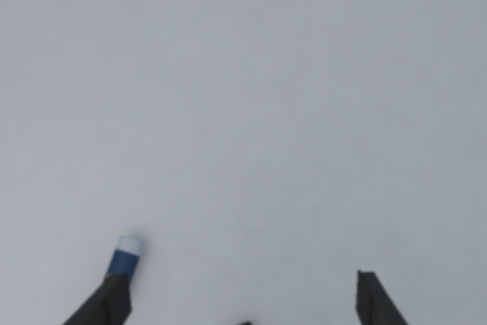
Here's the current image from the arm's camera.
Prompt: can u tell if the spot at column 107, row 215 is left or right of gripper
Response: Left.

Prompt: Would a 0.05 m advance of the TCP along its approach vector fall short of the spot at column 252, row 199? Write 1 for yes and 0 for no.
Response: 1

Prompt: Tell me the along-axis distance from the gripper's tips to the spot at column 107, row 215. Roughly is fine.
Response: 0.11 m.

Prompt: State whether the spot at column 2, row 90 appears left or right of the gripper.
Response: Left.

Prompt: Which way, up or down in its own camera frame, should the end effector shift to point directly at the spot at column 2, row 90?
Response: Up.

